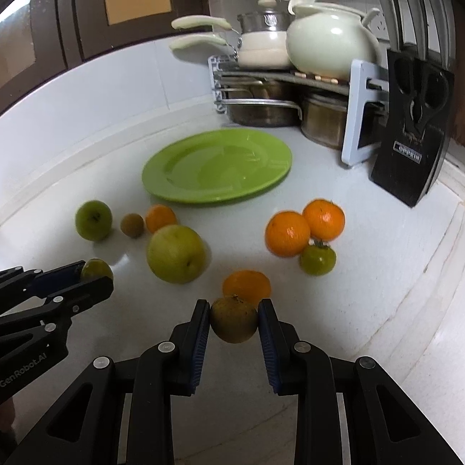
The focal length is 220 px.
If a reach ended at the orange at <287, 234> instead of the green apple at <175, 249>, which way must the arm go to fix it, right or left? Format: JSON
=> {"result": "left"}
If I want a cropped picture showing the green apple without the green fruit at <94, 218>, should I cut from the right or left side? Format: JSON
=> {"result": "left"}
